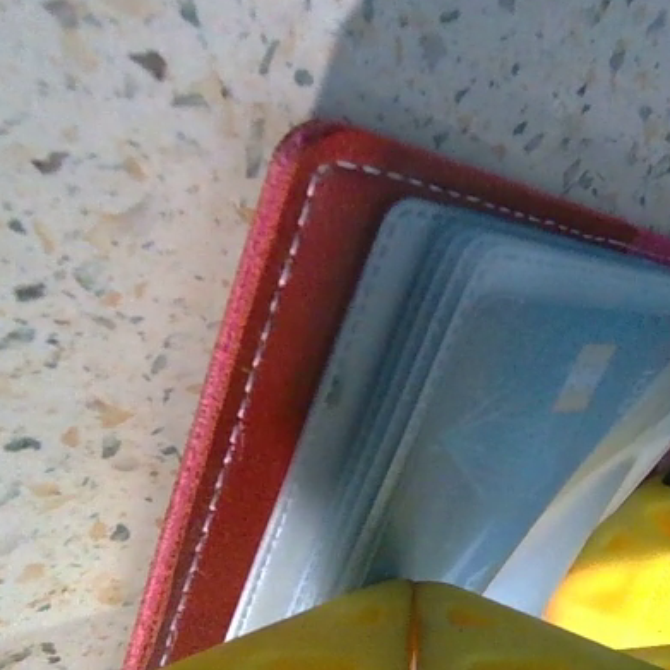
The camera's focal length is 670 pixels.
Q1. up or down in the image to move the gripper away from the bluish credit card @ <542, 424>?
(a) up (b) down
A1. b

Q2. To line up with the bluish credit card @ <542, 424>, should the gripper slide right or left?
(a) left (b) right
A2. b

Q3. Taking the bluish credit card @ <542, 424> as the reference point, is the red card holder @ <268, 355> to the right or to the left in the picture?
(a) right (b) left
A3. b

